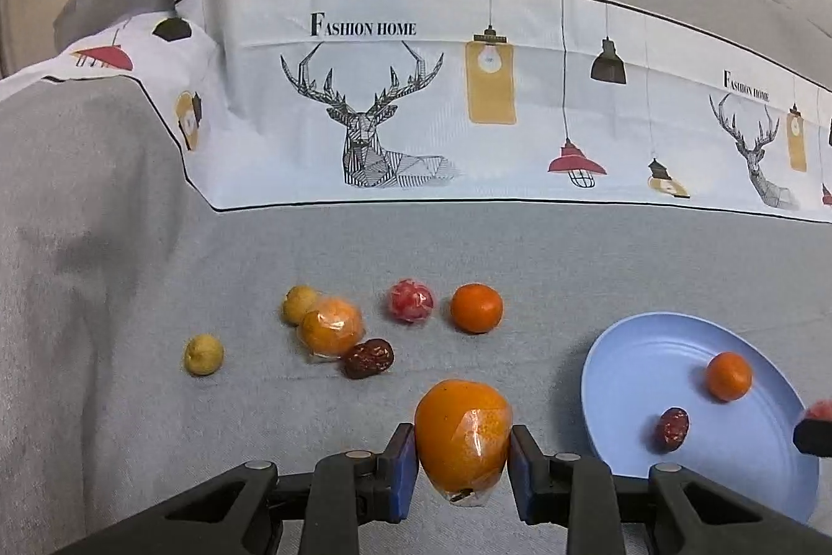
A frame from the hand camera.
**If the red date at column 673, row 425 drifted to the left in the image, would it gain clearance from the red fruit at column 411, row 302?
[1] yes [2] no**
[2]

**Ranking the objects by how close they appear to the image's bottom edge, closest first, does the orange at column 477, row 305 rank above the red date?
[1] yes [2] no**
[2]

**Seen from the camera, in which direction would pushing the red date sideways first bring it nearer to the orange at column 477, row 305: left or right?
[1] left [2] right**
[1]

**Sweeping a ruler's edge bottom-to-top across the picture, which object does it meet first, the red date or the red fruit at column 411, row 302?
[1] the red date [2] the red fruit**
[1]

